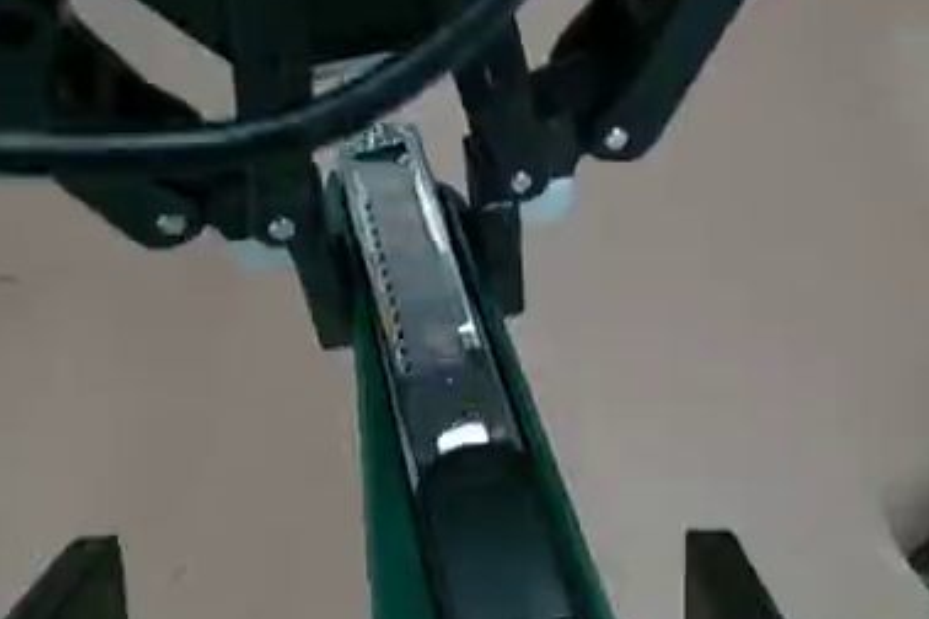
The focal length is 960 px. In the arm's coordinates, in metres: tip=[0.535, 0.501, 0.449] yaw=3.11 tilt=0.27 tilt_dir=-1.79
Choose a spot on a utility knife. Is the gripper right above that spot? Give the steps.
Utility knife: at (458, 521)
Where the gripper would land: (413, 538)
Offset right in the picture ≈ 0.007 m
Offset up in the picture ≈ 0.009 m
Picture right, in the arm's axes = (cos(yaw), sin(yaw)) = (cos(3.11), sin(3.11)) = (-1.000, 0.032)
Picture up, in the arm's axes = (-sin(yaw), cos(yaw)) = (-0.032, -1.000)
Move = offset right * picture right + offset up * picture up = 0.007 * (-1.000, 0.032) + 0.009 * (-0.032, -1.000) = (-0.007, -0.009) m
New position = tip + move = (0.535, 0.501) + (-0.007, -0.009) = (0.528, 0.492) m
Length of the move = sqrt((-0.007)^2 + (-0.009)^2) = 0.011 m
Lined up (within 0.02 m)? 0.011 < 0.02, so yes
